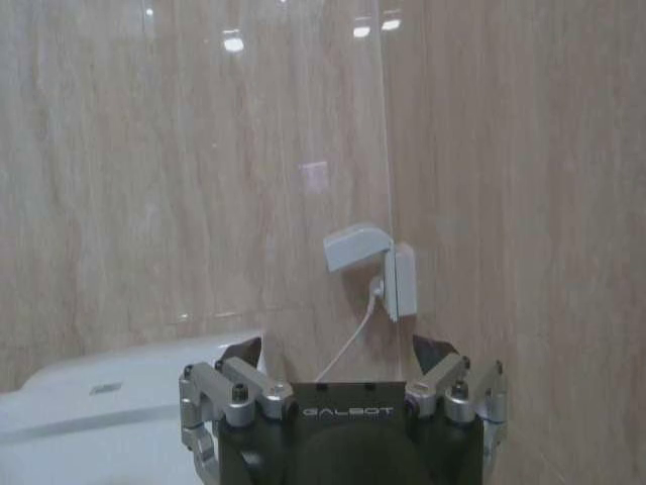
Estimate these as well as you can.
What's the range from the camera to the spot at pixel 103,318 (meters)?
0.687 m from the camera.
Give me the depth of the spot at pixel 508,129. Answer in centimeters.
The camera is 27.2 cm from the spot at pixel 508,129.
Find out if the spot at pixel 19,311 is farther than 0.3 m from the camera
Yes
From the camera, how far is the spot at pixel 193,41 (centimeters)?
Depth: 65.8 cm.
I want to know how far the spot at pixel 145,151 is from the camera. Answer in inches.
26.3 in.
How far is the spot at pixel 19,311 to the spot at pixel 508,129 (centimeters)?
Somewhere around 91.6 cm.
